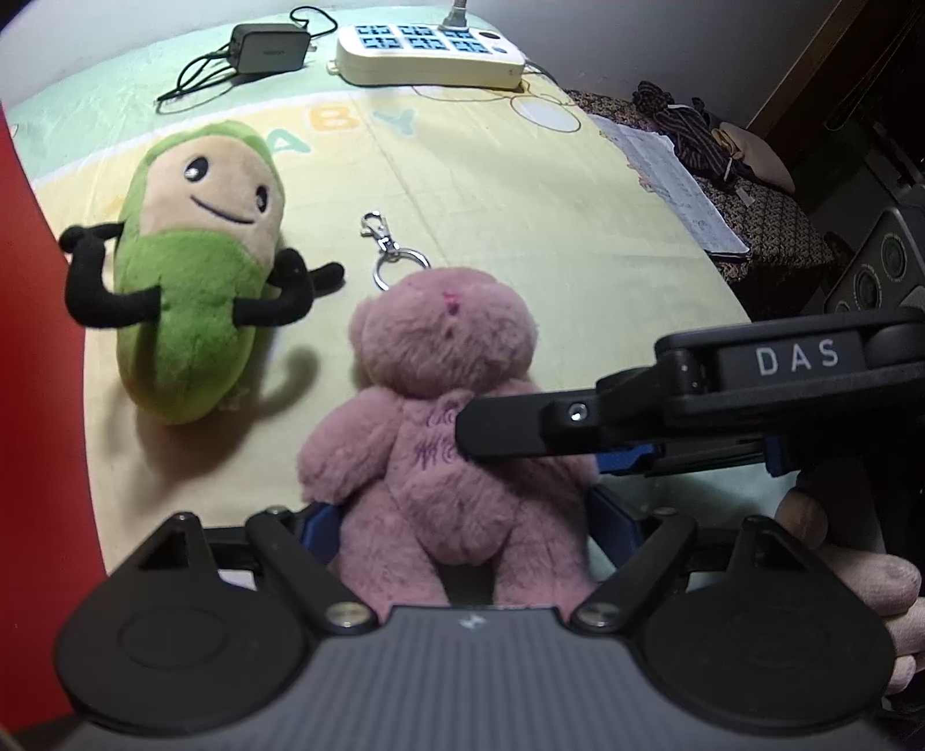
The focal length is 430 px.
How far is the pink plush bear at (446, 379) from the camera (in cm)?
14.1
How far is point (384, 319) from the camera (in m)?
0.14
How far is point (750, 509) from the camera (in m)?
0.20
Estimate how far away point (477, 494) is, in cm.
12.3
